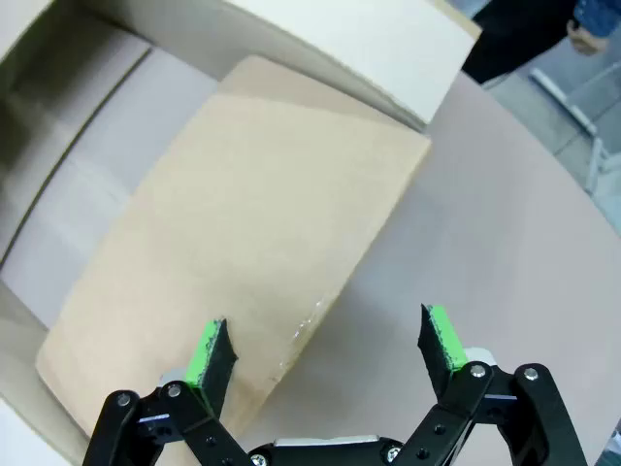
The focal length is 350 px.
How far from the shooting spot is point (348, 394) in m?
0.248

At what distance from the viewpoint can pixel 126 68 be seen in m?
0.253

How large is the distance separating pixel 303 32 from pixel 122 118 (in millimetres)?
174

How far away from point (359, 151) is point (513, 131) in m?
0.225

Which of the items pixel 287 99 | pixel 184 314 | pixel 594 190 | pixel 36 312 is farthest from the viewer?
pixel 594 190

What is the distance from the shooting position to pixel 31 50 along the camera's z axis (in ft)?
0.758

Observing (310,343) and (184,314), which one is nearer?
(184,314)

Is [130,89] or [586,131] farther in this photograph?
[586,131]

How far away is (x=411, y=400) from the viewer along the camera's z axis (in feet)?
0.829

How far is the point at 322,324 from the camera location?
25.2cm

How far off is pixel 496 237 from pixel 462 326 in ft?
0.270

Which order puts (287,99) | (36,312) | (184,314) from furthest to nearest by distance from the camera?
(36,312) → (287,99) → (184,314)

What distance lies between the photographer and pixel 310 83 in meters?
0.178

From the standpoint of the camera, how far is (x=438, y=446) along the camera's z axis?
0.223 feet

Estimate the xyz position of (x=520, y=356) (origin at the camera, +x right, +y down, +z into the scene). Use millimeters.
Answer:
(188, 104, 268)

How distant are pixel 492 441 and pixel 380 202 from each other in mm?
260

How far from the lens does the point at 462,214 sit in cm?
27.5

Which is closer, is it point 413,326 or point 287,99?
point 287,99

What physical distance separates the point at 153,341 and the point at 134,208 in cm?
6.7

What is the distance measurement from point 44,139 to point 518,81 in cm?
176.1

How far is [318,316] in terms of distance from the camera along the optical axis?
0.484 feet

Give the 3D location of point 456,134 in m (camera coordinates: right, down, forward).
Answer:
(0.128, -0.093, 0.283)

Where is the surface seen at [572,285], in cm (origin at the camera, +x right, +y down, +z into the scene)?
(26.1, 4.5, 28.3)
